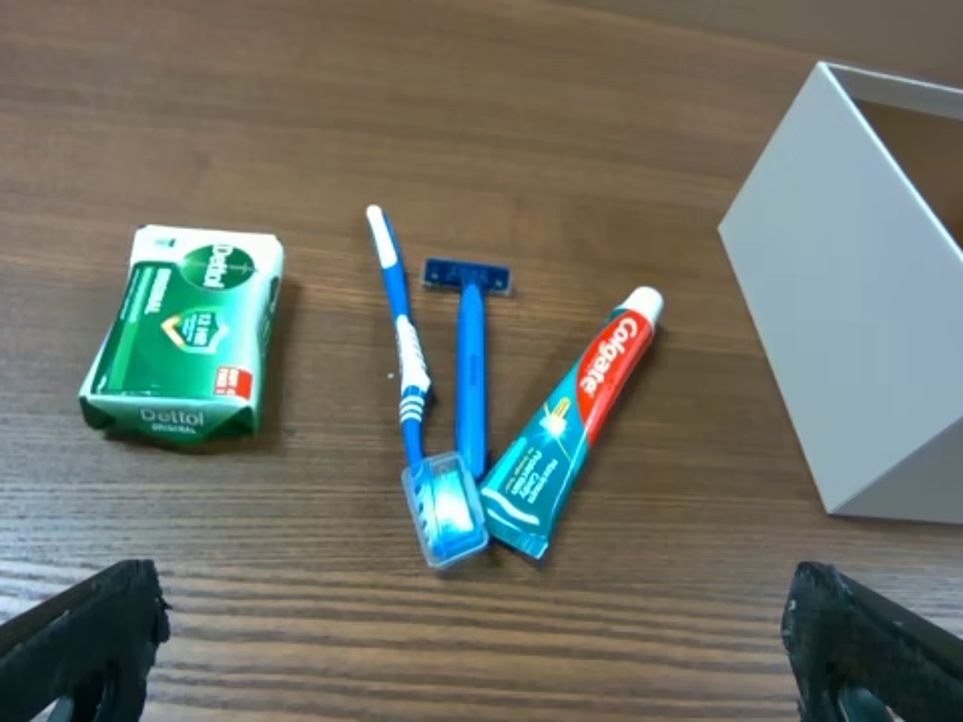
Which direction, left or right as seen by the camera, moves the blue toothbrush located at (412, 382) horizontally farther from the toothpaste tube located at (576, 420)?
Left
Would a person facing the camera see the toothpaste tube located at (576, 420) to the left of the blue toothbrush located at (412, 382)?
Yes
